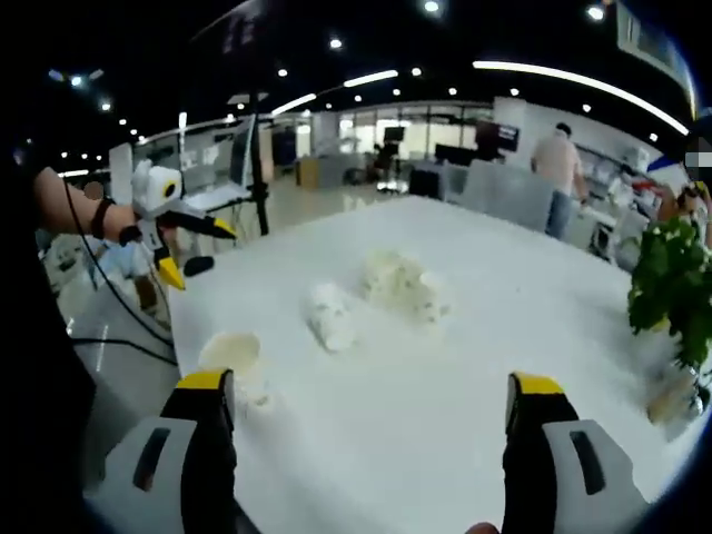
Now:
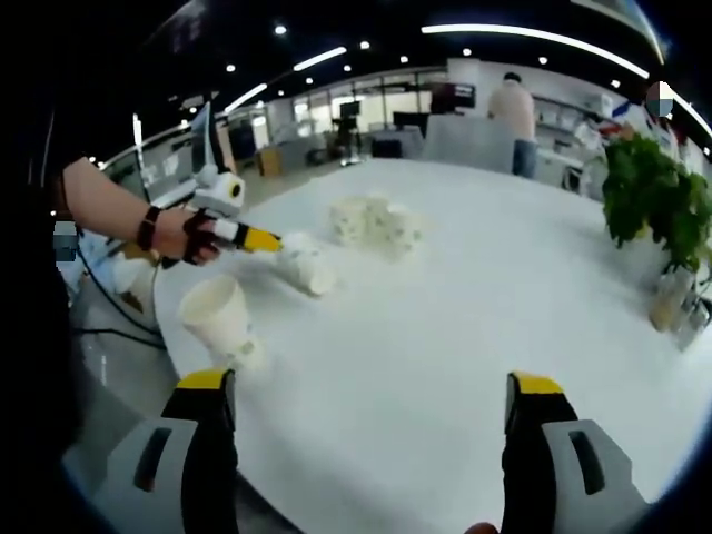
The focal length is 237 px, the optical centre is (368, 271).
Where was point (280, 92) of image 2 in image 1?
[328, 105]
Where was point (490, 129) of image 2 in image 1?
[532, 184]
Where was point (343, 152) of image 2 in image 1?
[381, 176]
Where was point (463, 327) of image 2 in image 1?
[468, 412]
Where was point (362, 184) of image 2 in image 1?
[396, 225]
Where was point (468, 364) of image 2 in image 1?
[464, 448]
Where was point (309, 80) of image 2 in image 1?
[358, 98]
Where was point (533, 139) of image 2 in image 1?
[570, 192]
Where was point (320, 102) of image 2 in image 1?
[366, 122]
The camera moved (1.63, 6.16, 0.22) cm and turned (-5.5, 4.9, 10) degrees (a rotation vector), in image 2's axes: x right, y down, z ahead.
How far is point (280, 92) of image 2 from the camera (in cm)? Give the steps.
Match in image 1: (328, 105)
Lens distortion: too large to triangulate
Depth ≈ 446.9 cm
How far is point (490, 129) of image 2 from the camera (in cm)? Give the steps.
Match in image 1: (532, 184)
Lens distortion: too large to triangulate
Depth ≈ 83.7 cm
